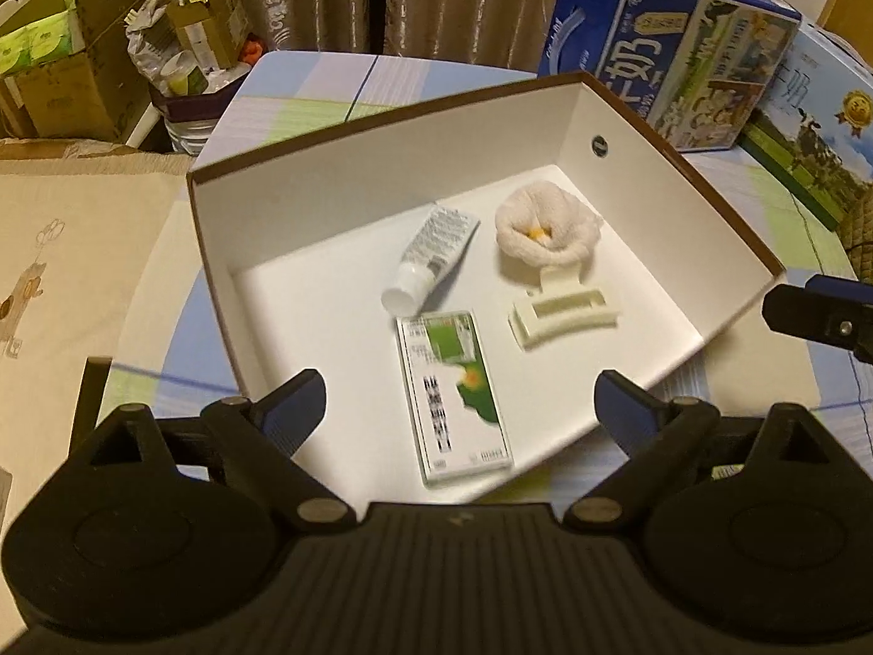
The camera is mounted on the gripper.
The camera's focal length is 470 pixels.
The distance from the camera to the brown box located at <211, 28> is 78.8 cm.
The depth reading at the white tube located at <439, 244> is 37.1 cm.
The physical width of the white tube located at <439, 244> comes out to 3.5 cm.
